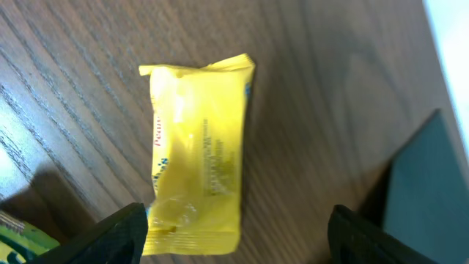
The yellow Apollo packet seen at (199, 95) lies ahead of the gripper tips, along the gripper axis, by 2 in.
The green packet seen at (25, 242) lies roughly 4 in from the fingertips.
In the photo, the yellow Apollo packet seen at (199, 95) is found to the left of the gripper.
